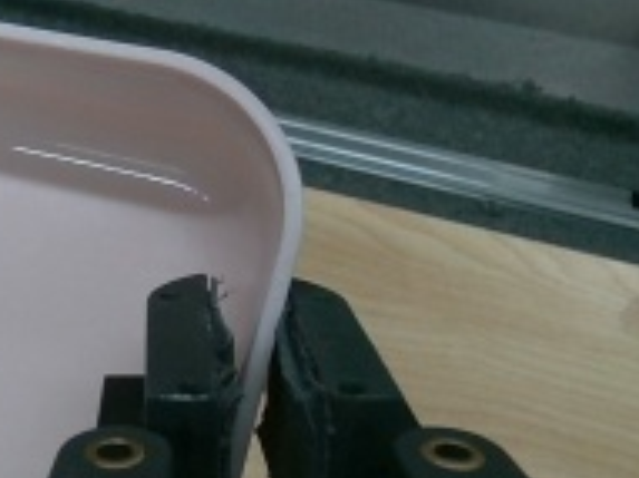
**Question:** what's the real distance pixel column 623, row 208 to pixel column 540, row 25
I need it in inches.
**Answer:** Approximately 18.9 inches.

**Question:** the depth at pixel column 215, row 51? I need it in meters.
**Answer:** I'd say 1.370 meters.

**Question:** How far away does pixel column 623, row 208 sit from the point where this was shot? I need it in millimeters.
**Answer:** About 1248 millimeters from the camera.

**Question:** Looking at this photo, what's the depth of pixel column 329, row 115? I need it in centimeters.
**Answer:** About 129.9 centimeters.

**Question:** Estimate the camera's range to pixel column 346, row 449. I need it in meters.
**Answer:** Its depth is about 0.077 meters.

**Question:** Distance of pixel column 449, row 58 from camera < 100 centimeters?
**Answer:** No

